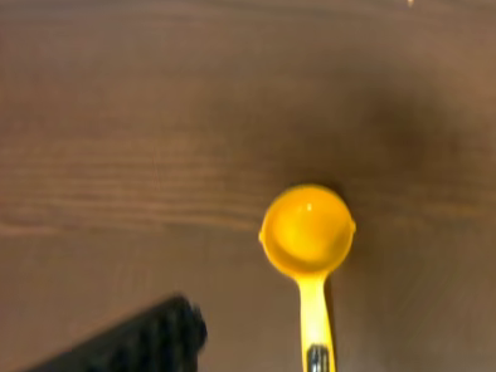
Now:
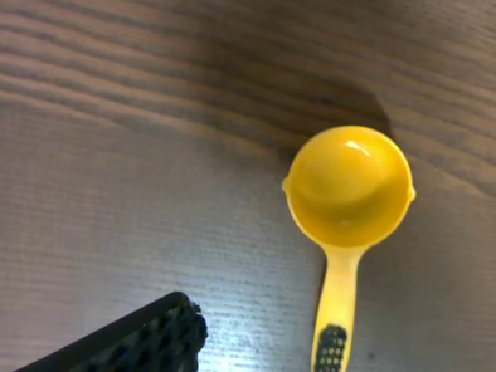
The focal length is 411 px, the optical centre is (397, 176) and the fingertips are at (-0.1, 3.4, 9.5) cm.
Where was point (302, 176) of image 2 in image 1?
[271, 229]
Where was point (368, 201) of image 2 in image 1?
[323, 238]
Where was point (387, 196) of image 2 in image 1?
[339, 233]
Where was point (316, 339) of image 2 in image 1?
[304, 360]
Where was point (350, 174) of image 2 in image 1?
[306, 221]
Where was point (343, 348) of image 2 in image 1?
[328, 365]
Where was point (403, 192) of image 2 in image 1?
[347, 226]
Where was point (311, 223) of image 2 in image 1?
[283, 261]
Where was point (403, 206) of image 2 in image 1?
[349, 236]
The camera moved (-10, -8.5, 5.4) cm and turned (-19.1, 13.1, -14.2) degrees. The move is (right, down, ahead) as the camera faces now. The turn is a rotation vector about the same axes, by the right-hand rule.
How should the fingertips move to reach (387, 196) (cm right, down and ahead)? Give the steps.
In image 1: (339, 233)
Lens distortion: small
Without the rotation = (339, 233) rotated by (19.1, -13.1, 14.2) degrees = (241, 65)
Parallax in x = 241 − 387 = -146 px
Pixels from centre = 241 − 397 = -156 px
Depth = (focal length × move right − pixels from centre × move ahead) / parallax = (411 × (-10) − (-156) × 5.4) / (-146) = (-4110 − (-842.4)) / (-146) = -3267.6 / (-146) = 22.4 cm
Right of the camera = (x − centre x) × depth / focal length = (387 − 397) × 22.4 / 411 = -0.5 cm
Down from the camera = (y − centre y) × depth / focal length = (196 − 176) × 22.4 / 411 = 1.1 cm
Offset = (right, down, depth) − fingertips = (-0.5, 1.1, 22.4) − (-0.1, 3.4, 9.5) = (-0.4, -2.3, 12.9) cm
Is that point where the fingertips would close? no
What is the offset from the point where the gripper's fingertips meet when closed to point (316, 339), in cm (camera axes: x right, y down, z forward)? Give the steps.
In image 1: (304, 360)
Lens distortion: small
Without the rotation = (304, 360) rotated by (19.1, -13.1, 14.2) degrees = (183, 182)
Parallax in y = 182 − 339 = -157 px
Pixels from centre = 182 − 176 = 6 px
Depth = (focal length × move down − pixels from centre × move ahead) / parallax = (411 × (-8.5) − 6 × 5.4) / (-157) = (-3493.5 − 32.4) / (-157) = -3525.9 / (-157) = 22.5 cm
Right of the camera = (x − centre x) × depth / focal length = (316 − 397) × 22.5 / 411 = -4.4 cm
Down from the camera = (y − centre y) × depth / focal length = (339 − 176) × 22.5 / 411 = 8.9 cm
Offset = (right, down, depth) − fingertips = (-4.4, 8.9, 22.5) − (-0.1, 3.4, 9.5) = (-4.3, 5.5, 13.0) cm
Is that point where the fingertips would close? no
